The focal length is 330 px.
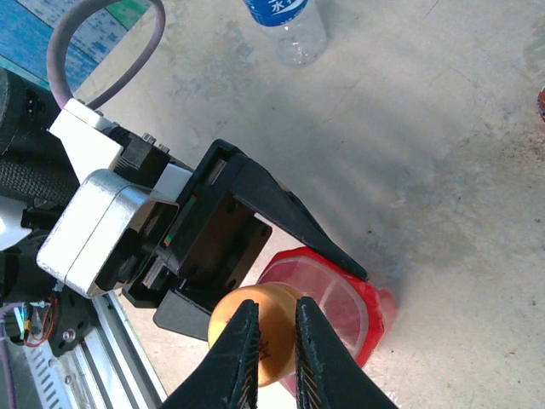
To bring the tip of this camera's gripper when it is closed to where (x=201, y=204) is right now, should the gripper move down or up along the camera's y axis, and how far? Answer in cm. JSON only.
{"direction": "up", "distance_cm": 3.2}

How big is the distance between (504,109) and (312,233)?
0.246 meters

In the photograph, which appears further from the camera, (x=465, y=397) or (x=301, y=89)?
(x=301, y=89)

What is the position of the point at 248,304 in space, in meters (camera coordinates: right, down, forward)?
(-0.006, 0.027, 0.087)

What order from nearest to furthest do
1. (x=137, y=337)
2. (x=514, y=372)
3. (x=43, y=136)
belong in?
(x=43, y=136) → (x=514, y=372) → (x=137, y=337)

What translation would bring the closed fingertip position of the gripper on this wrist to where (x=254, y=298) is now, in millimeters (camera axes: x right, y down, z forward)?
(-7, -4, 5)

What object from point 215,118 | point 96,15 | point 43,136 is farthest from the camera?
point 96,15

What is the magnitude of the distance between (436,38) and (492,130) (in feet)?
0.379

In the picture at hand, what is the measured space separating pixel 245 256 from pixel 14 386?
0.422 m

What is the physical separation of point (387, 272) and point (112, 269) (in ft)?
0.759

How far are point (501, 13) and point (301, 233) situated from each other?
0.323m

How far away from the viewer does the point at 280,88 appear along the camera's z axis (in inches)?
15.47

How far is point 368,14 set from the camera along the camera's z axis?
37.5cm

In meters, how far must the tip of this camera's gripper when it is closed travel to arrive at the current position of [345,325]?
0.077

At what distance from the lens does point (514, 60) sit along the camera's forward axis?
304 mm

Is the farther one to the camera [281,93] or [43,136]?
[281,93]

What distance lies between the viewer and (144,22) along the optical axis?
0.524 meters

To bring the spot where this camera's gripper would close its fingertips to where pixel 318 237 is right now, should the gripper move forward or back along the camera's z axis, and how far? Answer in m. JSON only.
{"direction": "forward", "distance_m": 0.078}

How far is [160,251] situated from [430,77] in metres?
0.304

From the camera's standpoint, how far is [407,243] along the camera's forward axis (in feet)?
0.975

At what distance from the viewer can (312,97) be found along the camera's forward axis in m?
0.373

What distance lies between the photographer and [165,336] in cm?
36.2

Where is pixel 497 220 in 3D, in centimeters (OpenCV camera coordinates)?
(18.8, 1.5, 27.6)

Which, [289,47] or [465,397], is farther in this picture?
[289,47]

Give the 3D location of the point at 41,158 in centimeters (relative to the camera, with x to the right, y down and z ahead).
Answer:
(-13.3, -2.5, 19.0)

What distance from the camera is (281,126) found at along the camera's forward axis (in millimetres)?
379

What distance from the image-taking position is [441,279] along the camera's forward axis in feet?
0.919
